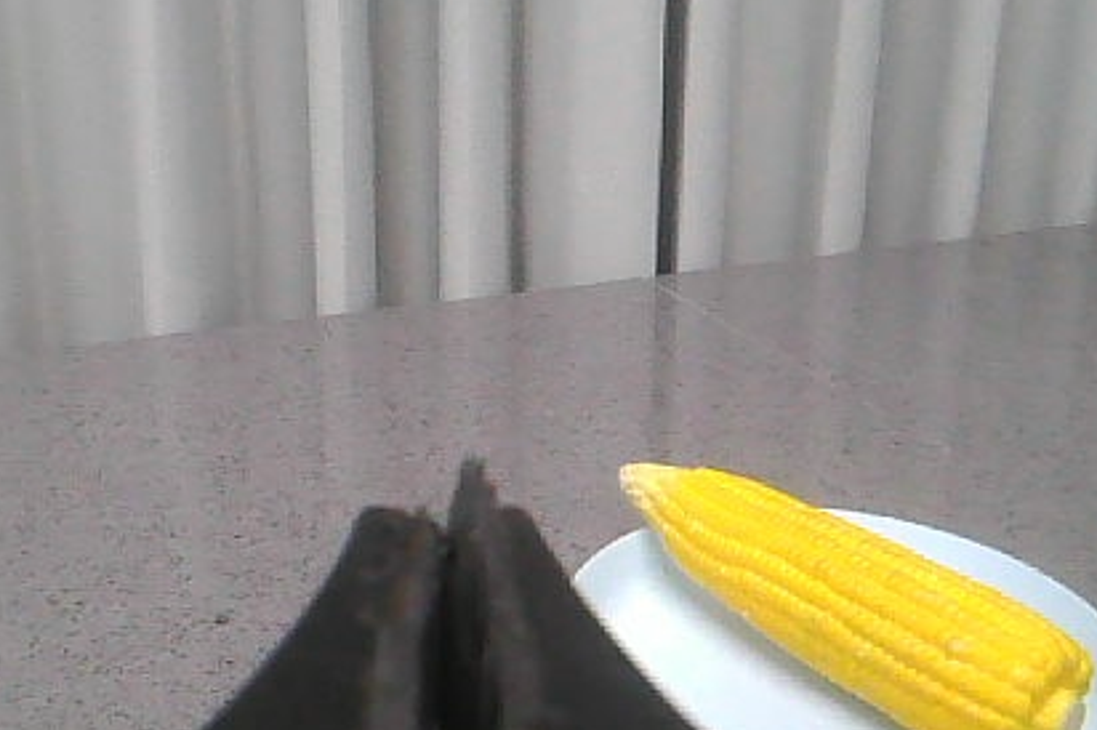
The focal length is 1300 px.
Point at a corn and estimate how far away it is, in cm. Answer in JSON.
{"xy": [965, 667], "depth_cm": 38.1}
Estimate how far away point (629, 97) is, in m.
0.868
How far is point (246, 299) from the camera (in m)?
0.833
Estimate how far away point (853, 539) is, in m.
0.435
